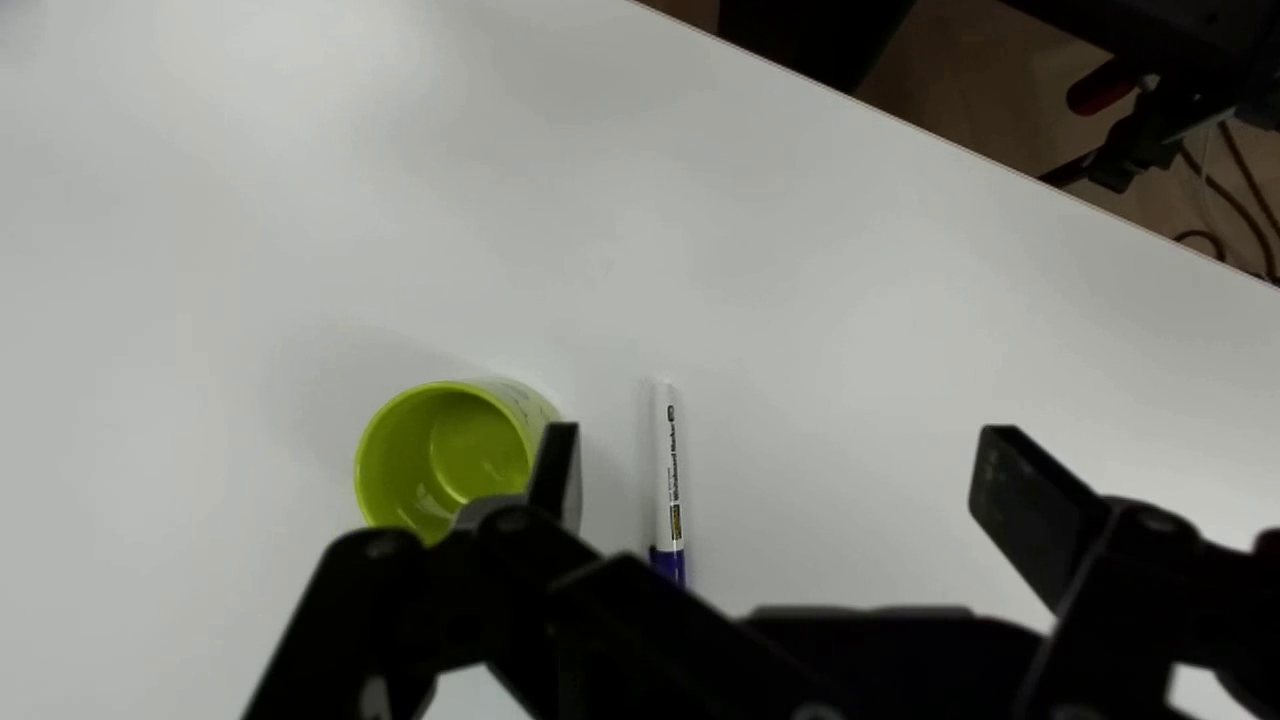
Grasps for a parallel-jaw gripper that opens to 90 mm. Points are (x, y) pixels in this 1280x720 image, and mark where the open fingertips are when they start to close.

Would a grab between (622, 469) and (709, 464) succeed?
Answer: Yes

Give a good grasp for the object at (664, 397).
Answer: [[637, 475], [694, 472]]

